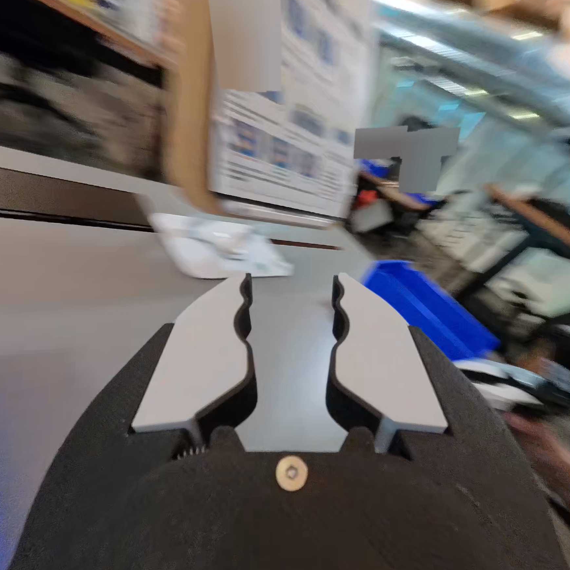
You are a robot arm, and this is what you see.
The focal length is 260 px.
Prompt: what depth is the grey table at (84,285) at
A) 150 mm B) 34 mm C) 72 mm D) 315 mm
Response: D) 315 mm

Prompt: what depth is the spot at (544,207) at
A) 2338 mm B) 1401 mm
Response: B) 1401 mm

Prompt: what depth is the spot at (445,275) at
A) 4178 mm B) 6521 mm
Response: A) 4178 mm

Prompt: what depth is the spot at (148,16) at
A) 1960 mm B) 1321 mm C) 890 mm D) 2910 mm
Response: B) 1321 mm

